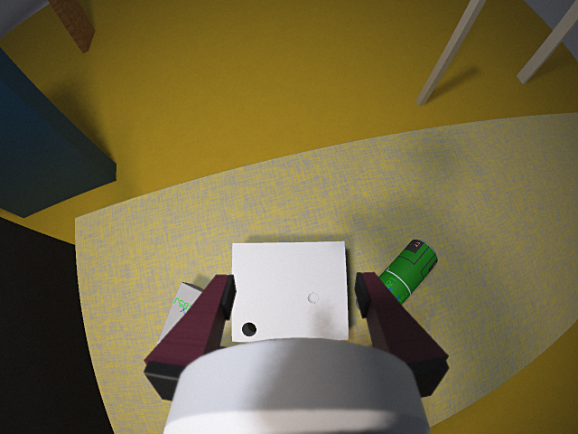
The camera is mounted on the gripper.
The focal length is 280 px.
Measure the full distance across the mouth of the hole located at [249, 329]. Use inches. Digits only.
0.7
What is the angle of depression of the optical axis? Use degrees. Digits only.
74
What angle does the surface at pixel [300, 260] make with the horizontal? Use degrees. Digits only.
0
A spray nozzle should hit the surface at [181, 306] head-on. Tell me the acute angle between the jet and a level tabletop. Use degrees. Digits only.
90
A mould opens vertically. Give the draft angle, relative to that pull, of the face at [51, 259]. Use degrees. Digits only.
0
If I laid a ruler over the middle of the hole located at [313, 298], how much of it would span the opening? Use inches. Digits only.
0.6
